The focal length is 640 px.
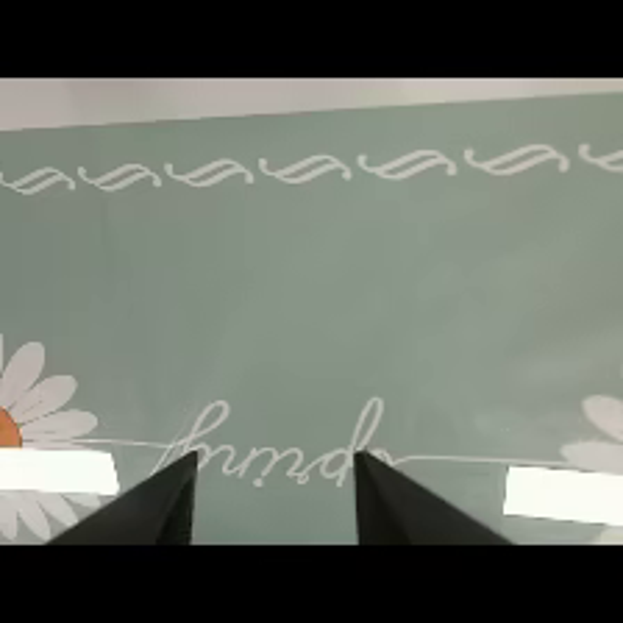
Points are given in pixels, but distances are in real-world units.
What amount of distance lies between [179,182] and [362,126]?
0.074 m

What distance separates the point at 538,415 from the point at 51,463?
0.232 m

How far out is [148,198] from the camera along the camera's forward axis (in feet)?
0.847

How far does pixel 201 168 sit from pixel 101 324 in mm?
86

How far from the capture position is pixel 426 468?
28.2 centimetres

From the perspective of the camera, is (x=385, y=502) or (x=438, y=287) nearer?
(x=385, y=502)

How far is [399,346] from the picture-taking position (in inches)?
10.31

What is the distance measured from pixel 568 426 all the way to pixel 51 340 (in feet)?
0.750

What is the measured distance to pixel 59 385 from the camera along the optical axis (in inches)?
11.99

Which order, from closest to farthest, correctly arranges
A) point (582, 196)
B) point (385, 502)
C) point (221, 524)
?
point (385, 502) < point (582, 196) < point (221, 524)

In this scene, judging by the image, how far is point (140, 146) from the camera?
250 mm

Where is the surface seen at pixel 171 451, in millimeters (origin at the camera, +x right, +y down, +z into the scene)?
(-48, 51, 307)

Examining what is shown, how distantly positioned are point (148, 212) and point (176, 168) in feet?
0.074

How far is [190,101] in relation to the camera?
239 mm

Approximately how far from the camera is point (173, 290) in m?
0.273

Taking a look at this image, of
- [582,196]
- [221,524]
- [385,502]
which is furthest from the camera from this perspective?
[221,524]

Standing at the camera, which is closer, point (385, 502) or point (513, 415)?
point (385, 502)

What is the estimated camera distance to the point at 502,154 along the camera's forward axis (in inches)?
8.86

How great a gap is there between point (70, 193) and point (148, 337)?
0.069 metres

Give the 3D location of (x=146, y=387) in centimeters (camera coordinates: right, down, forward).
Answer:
(-5.8, 1.9, 29.6)

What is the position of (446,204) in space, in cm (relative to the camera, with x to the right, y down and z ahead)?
(6.5, -5.2, 23.6)

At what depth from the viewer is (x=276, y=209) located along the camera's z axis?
9.84 inches
